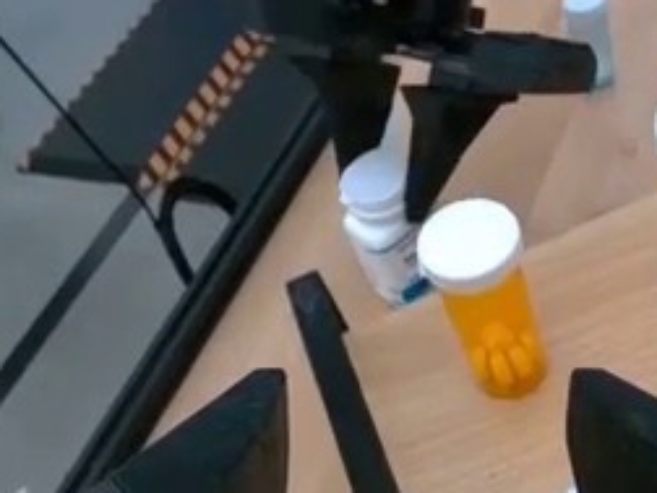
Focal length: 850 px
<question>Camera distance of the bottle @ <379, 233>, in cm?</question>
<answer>~43.0 centimeters</answer>
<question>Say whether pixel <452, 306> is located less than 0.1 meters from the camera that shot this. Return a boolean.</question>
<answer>False</answer>
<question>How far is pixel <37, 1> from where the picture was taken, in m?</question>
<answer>~3.040 meters</answer>
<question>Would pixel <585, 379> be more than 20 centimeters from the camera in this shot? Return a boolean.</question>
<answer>False</answer>
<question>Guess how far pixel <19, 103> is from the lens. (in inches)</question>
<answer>~104.2 inches</answer>
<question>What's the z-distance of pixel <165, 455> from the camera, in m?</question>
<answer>~0.079 meters</answer>
